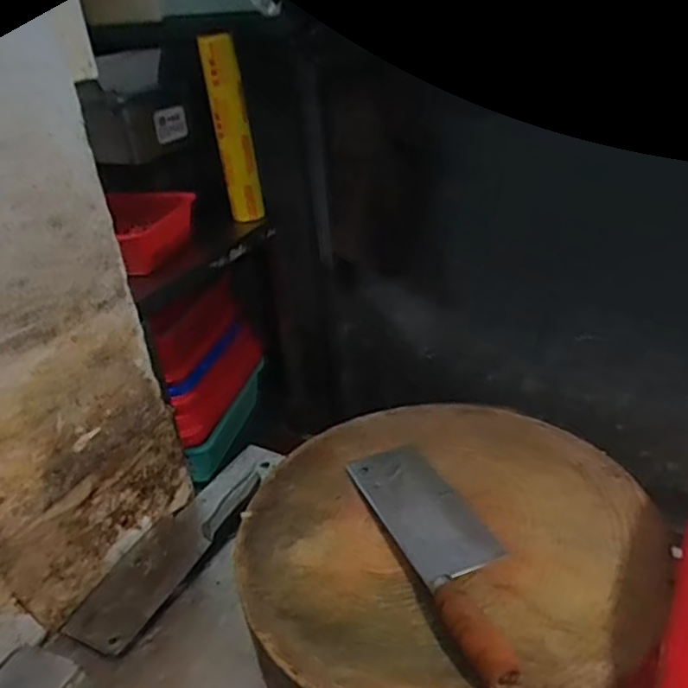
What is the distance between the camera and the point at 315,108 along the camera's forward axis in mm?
1700

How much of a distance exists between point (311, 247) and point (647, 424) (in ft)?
3.553

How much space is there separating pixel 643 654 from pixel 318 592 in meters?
0.281

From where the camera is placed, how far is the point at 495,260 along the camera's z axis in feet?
5.602

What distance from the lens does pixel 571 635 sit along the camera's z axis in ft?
1.827

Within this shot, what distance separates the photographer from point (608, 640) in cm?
55.1

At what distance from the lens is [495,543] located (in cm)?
64.9

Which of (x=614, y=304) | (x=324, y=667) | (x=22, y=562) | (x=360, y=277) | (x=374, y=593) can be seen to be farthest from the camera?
(x=360, y=277)

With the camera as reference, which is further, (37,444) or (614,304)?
(614,304)

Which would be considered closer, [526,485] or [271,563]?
[271,563]

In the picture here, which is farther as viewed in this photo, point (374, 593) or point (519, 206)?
point (519, 206)

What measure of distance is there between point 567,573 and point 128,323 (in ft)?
1.786

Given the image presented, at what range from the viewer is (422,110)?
1.533m

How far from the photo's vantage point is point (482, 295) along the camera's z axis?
1.767m

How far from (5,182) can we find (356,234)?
49.64 inches

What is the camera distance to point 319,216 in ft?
6.189

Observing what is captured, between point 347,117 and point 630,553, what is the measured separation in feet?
4.244

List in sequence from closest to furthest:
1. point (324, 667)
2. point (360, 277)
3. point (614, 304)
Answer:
1. point (324, 667)
2. point (614, 304)
3. point (360, 277)

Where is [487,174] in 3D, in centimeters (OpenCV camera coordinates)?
(34.7, -41.2, 160.5)

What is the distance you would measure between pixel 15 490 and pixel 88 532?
0.392 feet

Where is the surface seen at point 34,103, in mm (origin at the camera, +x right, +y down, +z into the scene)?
(-299, -232, 638)

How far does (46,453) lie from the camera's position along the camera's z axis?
710mm

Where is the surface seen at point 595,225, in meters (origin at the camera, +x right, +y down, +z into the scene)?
(0.595, -0.281, 1.561)
